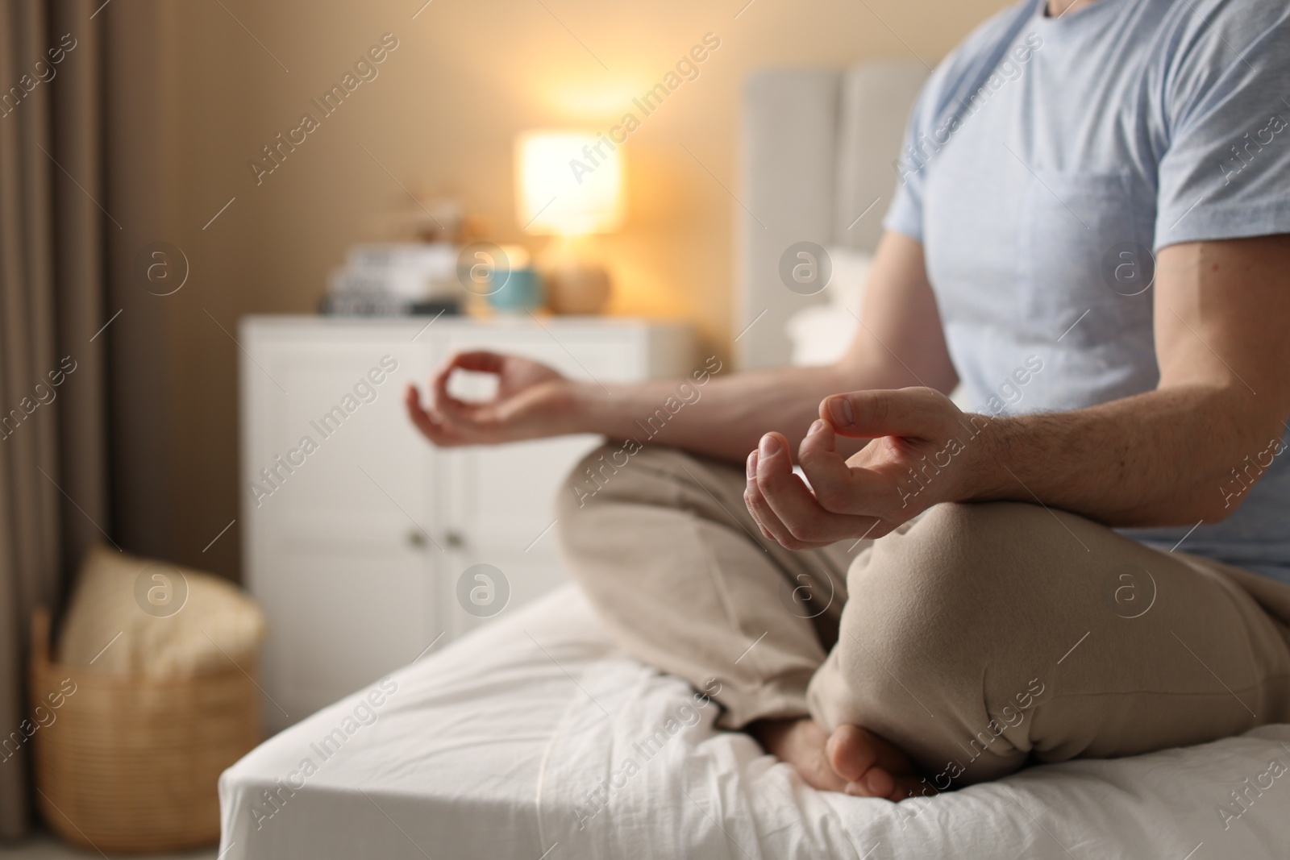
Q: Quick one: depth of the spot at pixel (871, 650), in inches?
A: It's about 62.1 inches away.
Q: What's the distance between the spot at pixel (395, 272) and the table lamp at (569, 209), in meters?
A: About 0.373 meters.
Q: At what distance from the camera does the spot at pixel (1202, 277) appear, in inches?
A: It's roughly 66.7 inches from the lens.
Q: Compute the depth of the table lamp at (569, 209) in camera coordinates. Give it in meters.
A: Maybe 3.409 meters.
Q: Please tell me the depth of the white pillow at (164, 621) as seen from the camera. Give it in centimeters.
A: Close to 288.0 centimeters.
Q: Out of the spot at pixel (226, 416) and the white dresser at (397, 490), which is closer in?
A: That would be the white dresser at (397, 490).
